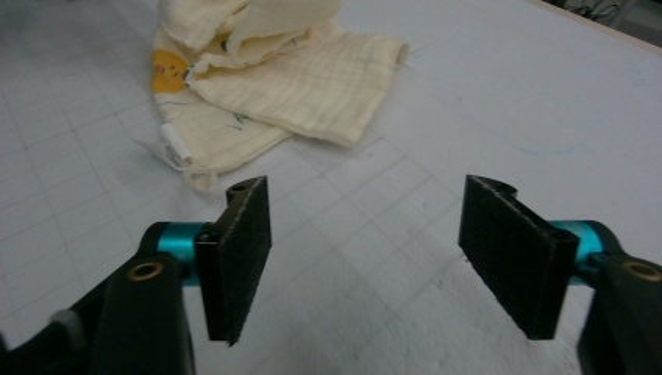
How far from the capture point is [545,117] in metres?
0.225

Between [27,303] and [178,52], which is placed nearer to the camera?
[27,303]

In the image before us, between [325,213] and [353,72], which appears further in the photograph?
[353,72]

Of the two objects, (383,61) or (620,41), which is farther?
(620,41)

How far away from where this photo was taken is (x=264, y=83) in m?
0.226

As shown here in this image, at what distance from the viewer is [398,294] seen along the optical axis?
146mm

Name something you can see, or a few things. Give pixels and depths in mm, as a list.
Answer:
- cloth (274, 77): 231 mm

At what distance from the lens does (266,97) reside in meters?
0.218

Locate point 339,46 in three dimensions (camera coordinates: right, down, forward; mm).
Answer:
(7, -105, 253)

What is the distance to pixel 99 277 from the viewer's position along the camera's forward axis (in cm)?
14.4

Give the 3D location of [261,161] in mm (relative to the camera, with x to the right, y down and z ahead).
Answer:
(-38, -14, 189)

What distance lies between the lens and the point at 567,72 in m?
0.262

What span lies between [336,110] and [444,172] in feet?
0.243

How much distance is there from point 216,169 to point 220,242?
4.70 inches

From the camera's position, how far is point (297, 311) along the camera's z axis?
5.46 inches

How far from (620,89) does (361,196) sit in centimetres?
22.6

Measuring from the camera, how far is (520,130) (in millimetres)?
216

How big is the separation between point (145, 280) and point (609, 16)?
229.5 cm
